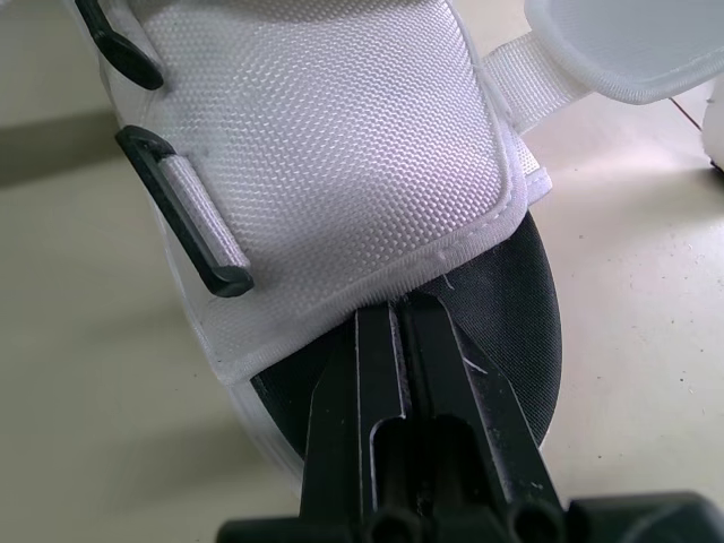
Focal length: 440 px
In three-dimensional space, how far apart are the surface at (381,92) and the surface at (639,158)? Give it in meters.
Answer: 0.171 meters
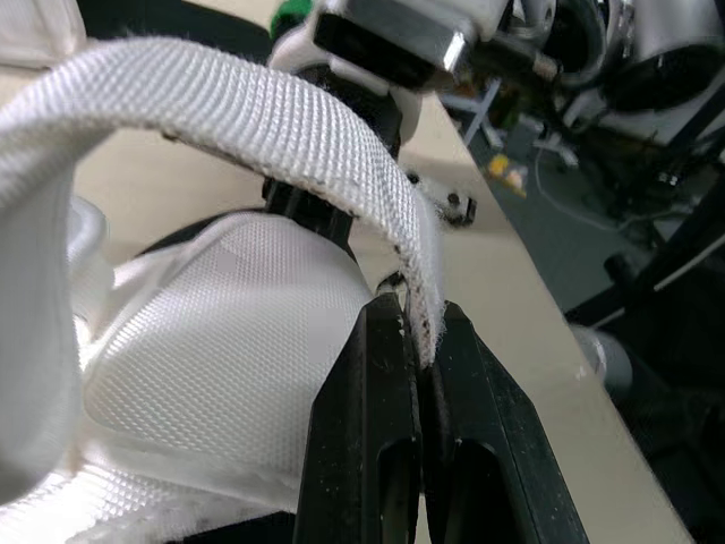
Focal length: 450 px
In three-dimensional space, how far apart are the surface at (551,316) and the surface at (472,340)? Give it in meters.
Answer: 0.203 meters
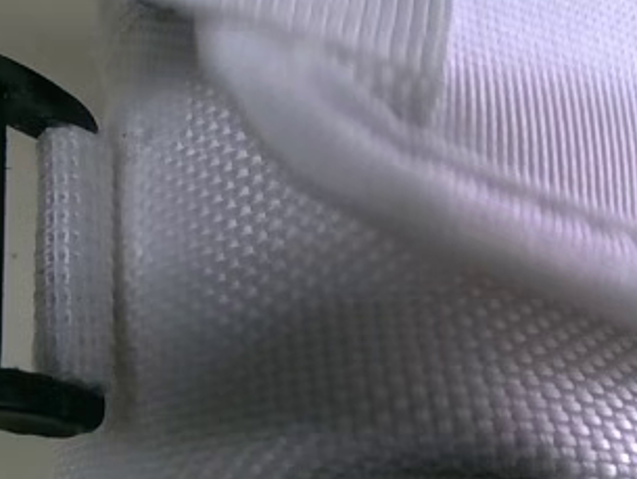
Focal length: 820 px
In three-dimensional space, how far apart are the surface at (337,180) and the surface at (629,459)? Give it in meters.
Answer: 0.030 meters
